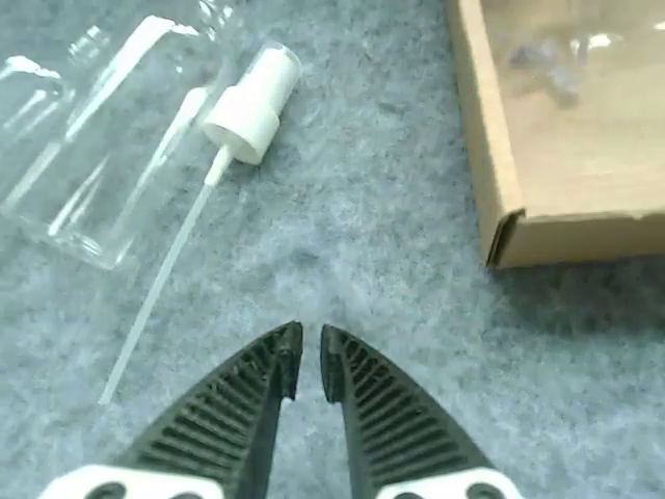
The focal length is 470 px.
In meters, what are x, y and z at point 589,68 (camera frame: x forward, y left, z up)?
(0.164, -0.085, 0.063)

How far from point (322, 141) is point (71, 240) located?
0.347 feet

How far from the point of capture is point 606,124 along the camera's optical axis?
6.17 inches

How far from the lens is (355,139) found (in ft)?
0.574

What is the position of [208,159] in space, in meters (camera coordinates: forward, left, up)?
(0.185, 0.054, 0.036)

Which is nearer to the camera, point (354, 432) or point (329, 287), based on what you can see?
point (354, 432)

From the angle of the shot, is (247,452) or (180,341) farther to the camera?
(180,341)

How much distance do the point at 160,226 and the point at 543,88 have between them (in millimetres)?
148

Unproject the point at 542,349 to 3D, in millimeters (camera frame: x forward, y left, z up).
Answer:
(139, -59, -30)

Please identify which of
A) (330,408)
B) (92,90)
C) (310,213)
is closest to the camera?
(330,408)

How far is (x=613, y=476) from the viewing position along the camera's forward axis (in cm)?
12.5

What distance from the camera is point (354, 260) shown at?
159 millimetres

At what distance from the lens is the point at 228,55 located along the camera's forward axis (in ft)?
0.657

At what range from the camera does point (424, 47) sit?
183 millimetres

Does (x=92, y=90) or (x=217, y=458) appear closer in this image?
(x=217, y=458)

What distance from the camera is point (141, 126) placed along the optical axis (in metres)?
0.197

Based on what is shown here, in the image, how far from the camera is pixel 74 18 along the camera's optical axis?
0.228 m

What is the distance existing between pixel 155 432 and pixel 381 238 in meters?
0.096

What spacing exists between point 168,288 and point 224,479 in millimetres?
105

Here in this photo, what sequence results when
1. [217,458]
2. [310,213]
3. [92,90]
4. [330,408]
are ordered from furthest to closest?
[92,90] > [310,213] > [330,408] > [217,458]

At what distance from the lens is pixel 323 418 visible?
144 millimetres

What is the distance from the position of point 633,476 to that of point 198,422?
0.114m

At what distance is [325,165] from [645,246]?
0.105m
